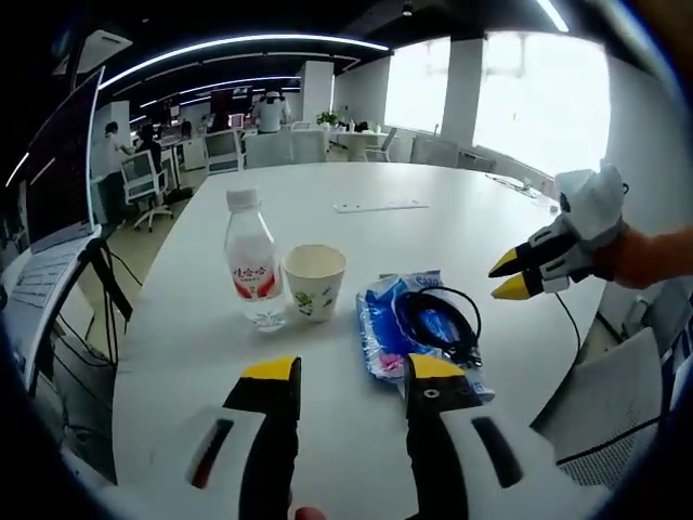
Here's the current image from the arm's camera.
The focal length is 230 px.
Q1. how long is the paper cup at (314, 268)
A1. Roughly 8.8 cm

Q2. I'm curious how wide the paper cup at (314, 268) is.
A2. Roughly 6.1 cm

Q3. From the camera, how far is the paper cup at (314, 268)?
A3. Roughly 28.3 cm

